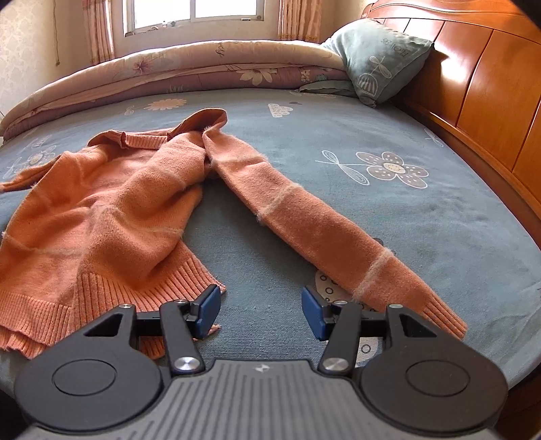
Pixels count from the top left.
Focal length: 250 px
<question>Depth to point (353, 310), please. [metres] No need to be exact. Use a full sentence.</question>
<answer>Measured from the camera, point (353, 310) is 0.09 m away.</answer>
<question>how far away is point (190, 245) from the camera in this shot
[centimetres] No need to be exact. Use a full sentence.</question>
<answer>From the viewpoint of this photo, point (190, 245) is 29 cm away.</answer>
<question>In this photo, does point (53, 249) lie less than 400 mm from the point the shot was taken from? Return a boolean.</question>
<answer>True</answer>
